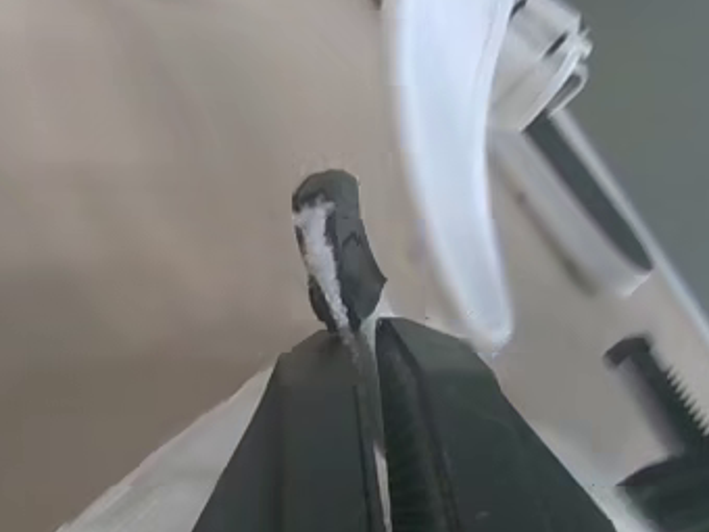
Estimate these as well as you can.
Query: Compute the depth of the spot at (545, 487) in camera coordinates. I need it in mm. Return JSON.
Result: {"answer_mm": 68}
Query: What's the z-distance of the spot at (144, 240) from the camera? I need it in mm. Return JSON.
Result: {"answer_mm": 175}
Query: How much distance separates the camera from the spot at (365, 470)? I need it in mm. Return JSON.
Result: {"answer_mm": 66}
